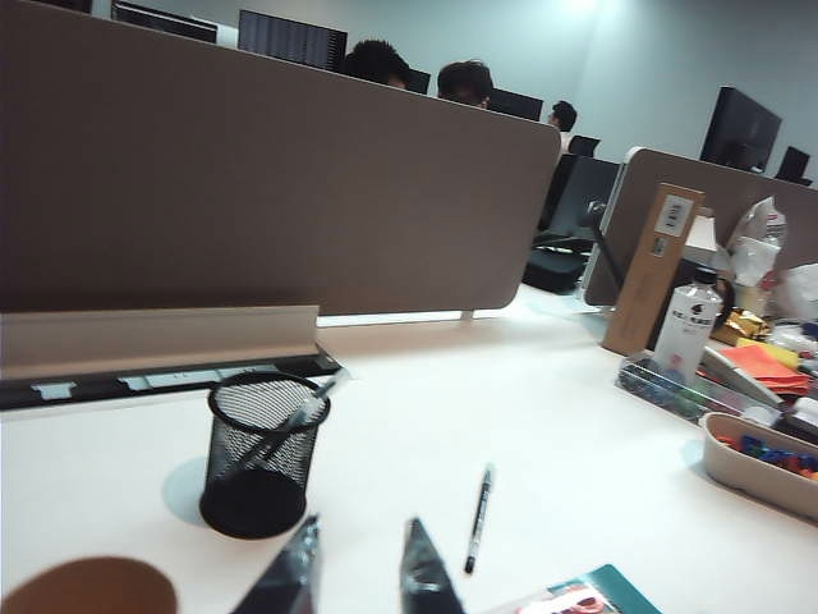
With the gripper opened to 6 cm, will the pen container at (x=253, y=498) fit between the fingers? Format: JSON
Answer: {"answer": false}
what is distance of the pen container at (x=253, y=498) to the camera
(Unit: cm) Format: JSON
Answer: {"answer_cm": 42.9}
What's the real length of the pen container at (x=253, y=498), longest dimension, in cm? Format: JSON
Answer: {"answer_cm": 12.5}
